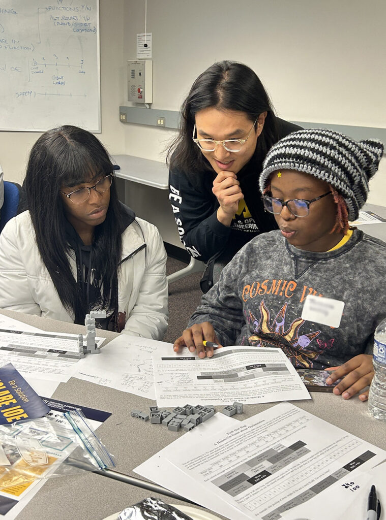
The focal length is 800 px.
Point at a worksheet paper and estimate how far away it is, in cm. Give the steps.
Position in the image: (226, 377)
Opposite edges: (154, 377), (299, 377)
Size in pixels = 299 - 154 = 145 px
Real size ≈ 27.0 cm
Distance from the camera = focal length · real size / size in pixels = 800 · 27.0 / 145 = 149.0 cm
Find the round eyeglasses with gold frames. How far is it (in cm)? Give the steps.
Position in the image: (224, 142)
Opposite edges: (196, 143), (247, 139)
Size in pixels = √((247 - 196)² + (143 - 139)²) = 51 px
Real size ≈ 11.9 cm
Distance from the camera = focal length · real size / size in pixels = 800 · 11.9 / 51 = 186.7 cm
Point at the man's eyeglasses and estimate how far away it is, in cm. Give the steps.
Position in the image: (291, 204)
Opposite edges: (264, 206), (331, 192)
Size in pixels = √((331 - 264)² + (206 - 192)²) = 68 px
Real size ≈ 13.6 cm
Distance from the camera = focal length · real size / size in pixels = 800 · 13.6 / 68 = 160.0 cm
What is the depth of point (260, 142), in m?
1.94
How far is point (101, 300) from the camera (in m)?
1.96
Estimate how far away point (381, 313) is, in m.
1.57
